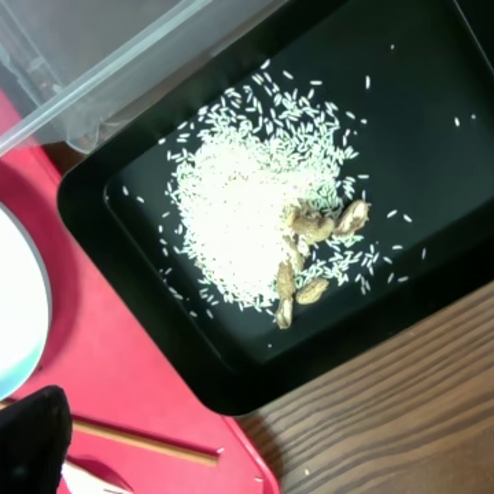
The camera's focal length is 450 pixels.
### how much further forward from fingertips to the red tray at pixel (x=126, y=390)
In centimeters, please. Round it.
Approx. 19 cm.

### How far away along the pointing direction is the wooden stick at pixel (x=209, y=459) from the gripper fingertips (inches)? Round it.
Around 7 in to go.

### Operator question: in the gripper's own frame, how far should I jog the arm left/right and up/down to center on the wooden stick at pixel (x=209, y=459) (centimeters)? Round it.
Move 6 cm to the left and 22 cm down.

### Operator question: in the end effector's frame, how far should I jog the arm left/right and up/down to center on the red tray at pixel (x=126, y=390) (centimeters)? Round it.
The in-plane displacement from the gripper axis to the red tray at pixel (x=126, y=390) amounts to 12 cm to the left and 17 cm down.

